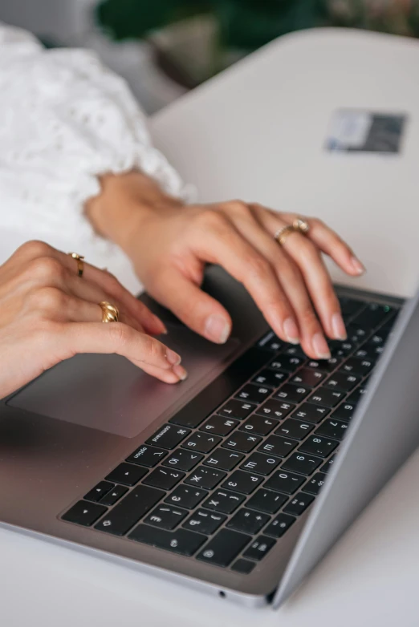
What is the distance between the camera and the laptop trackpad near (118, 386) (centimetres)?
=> It's roughly 78.9 cm from the lens.
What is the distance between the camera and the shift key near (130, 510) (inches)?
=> It's about 26.6 in away.
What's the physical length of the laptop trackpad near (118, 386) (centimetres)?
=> About 14.8 cm.
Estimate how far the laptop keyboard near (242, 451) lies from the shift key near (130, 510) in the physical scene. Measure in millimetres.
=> Best guess: 79 mm.
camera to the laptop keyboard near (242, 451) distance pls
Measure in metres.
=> 0.715 m or so.
